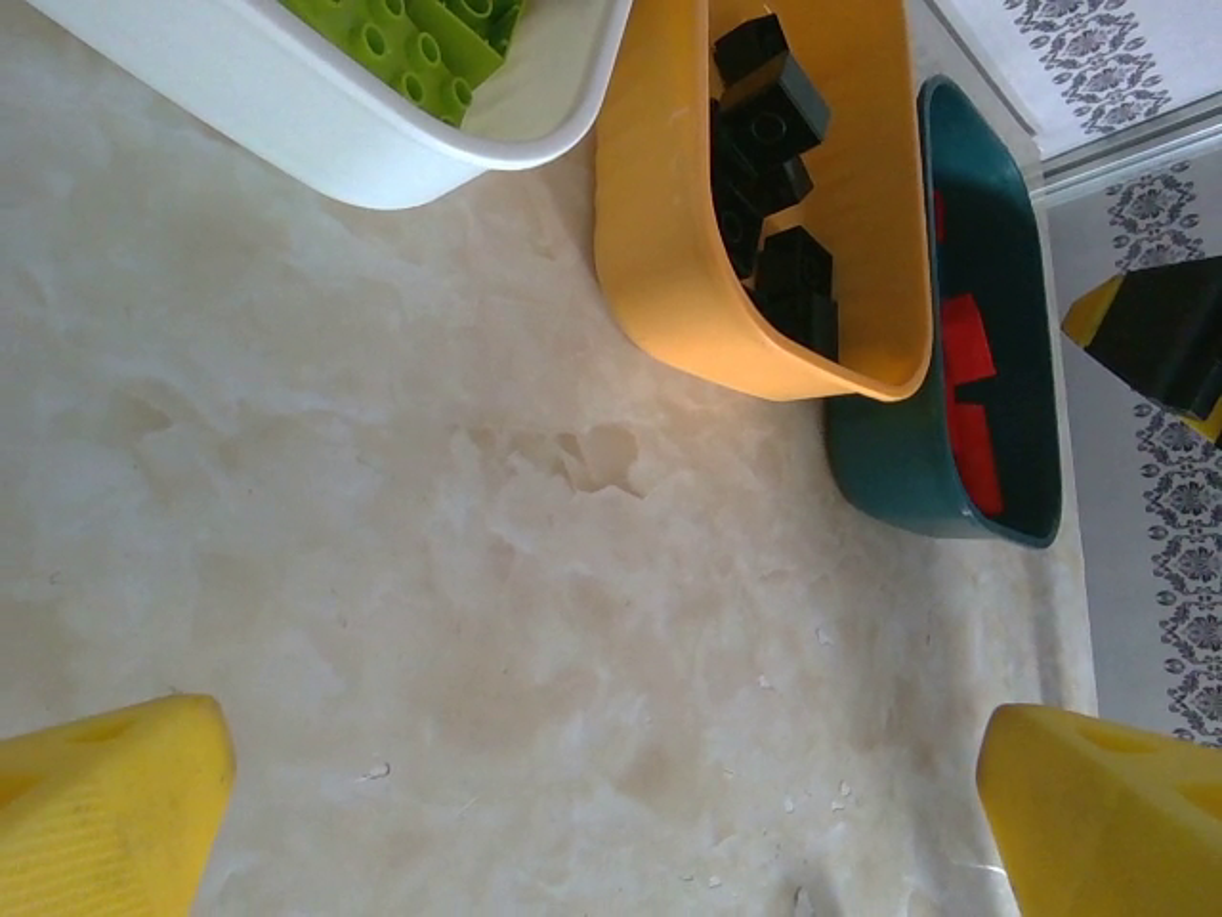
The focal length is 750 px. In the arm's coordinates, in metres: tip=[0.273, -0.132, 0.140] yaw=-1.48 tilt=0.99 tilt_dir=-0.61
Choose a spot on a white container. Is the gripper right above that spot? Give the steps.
White container: pixel (285, 115)
Spot straight below the gripper: (237, 689)
Offset right in the picture ≈ -0.018 m (measured in the arm's xy plane; from this camera angle, the point appears right of the landing spot)
Offset up in the picture ≈ 0.131 m
Picture right, in the arm's axes = (cos(yaw), sin(yaw)) = (cos(-1.48), sin(-1.48)) = (0.091, -0.996)
Picture up, in the arm's axes = (-sin(yaw), cos(yaw)) = (0.996, 0.091)
Move = offset right * picture right + offset up * picture up = -0.018 * (0.091, -0.996) + 0.131 * (0.996, 0.091) = (0.129, 0.030) m
New position = tip + move = (0.273, -0.132) + (0.129, 0.030) = (0.402, -0.102) m
Length of the move = sqrt(0.129^2 + 0.030^2) = 0.132 m
Lined up (within 0.02 m)? 0.132 >= 0.02, so no
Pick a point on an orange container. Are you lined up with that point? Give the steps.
Orange container: pixel (659, 287)
Spot straight below the gripper: (237, 689)
Offset right in the picture ≈ 0.109 m
Offset up in the picture ≈ 0.131 m
Picture right, in the arm's axes = (cos(yaw), sin(yaw)) = (cos(-1.48), sin(-1.48)) = (0.091, -0.996)
Picture up, in the arm's axes = (-sin(yaw), cos(yaw)) = (0.996, 0.091)
Move = offset right * picture right + offset up * picture up = 0.109 * (0.091, -0.996) + 0.131 * (0.996, 0.091) = (0.140, -0.097) m
New position = tip + move = (0.273, -0.132) + (0.140, -0.097) = (0.413, -0.229) m
Length of the move = sqrt(0.140^2 + (-0.097)^2) = 0.170 m
Lined up (within 0.02 m)? 0.170 >= 0.02, so no
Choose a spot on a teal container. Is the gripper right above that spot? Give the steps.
Teal container: pixel (898, 459)
Spot straight below the gripper: (237, 689)
Offset right in the picture ≈ 0.266 m
Offset up in the picture ≈ 0.097 m
Picture right, in the arm's axes = (cos(yaw), sin(yaw)) = (cos(-1.48), sin(-1.48)) = (0.091, -0.996)
Picture up, in the arm's axes = (-sin(yaw), cos(yaw)) = (0.996, 0.091)
Move = offset right * picture right + offset up * picture up = 0.266 * (0.091, -0.996) + 0.097 * (0.996, 0.091) = (0.121, -0.256) m
New position = tip + move = (0.273, -0.132) + (0.121, -0.256) = (0.394, -0.388) m
Length of the move = sqrt(0.121^2 + (-0.256)^2) = 0.283 m
Lined up (within 0.02 m)? 0.283 >= 0.02, so no
